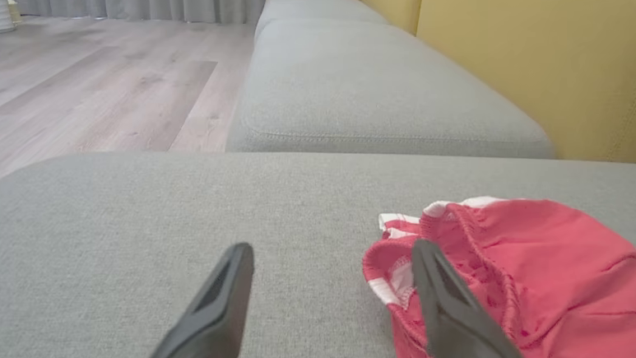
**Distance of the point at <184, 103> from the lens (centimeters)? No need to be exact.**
174 centimeters

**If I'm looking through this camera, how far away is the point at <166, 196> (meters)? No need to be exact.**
0.37 meters

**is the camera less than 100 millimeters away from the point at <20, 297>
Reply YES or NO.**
NO

